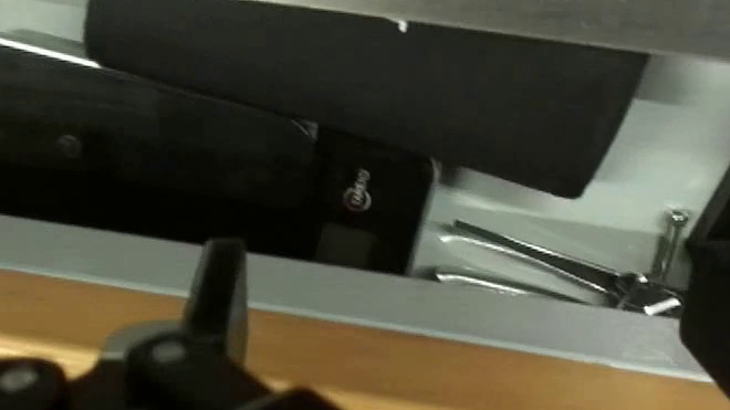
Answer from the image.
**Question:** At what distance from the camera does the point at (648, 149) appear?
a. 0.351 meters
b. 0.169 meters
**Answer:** a. 0.351 meters

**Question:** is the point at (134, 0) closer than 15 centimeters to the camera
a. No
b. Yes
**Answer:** a. No

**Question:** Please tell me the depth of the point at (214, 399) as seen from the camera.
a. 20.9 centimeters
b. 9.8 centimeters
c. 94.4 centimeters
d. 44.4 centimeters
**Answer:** b. 9.8 centimeters

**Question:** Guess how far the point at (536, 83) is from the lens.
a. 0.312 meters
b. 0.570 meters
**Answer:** a. 0.312 meters

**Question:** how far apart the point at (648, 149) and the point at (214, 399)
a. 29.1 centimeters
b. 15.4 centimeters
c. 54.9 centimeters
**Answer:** a. 29.1 centimeters

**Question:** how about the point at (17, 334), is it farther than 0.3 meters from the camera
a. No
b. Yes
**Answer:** a. No

